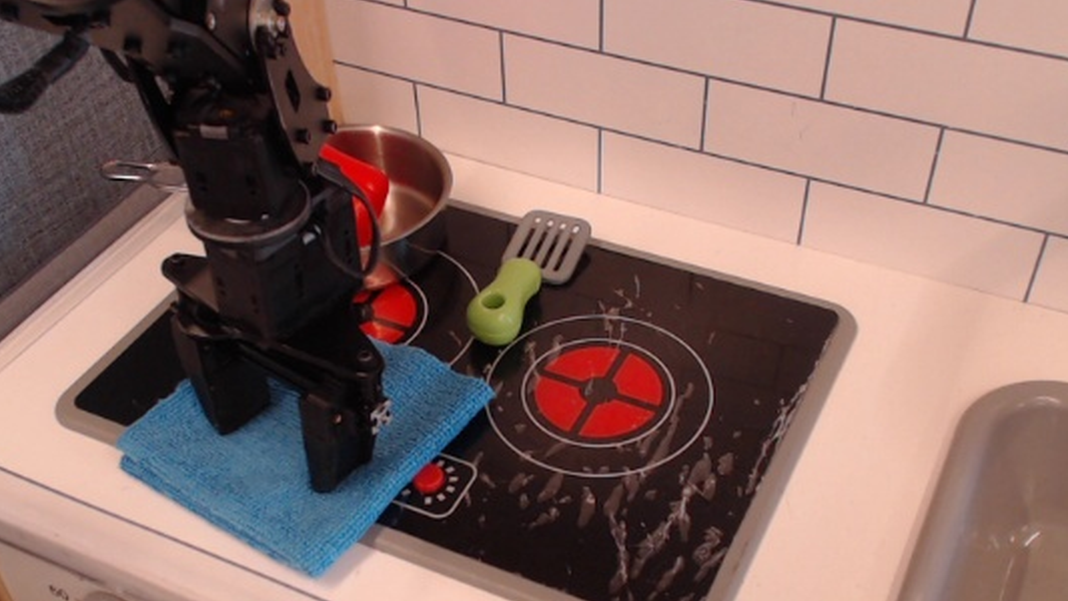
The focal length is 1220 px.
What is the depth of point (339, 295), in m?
0.426
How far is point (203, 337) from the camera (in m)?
0.442
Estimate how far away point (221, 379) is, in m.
0.456
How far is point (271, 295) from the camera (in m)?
0.397
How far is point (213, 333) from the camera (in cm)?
44.4
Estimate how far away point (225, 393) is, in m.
0.462
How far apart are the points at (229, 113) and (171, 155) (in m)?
0.026
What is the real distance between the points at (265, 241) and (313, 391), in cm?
6.7
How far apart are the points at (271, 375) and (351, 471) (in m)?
0.046
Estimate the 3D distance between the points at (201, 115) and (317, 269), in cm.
6.5
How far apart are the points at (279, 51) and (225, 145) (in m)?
0.036
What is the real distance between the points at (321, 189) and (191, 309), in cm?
7.9
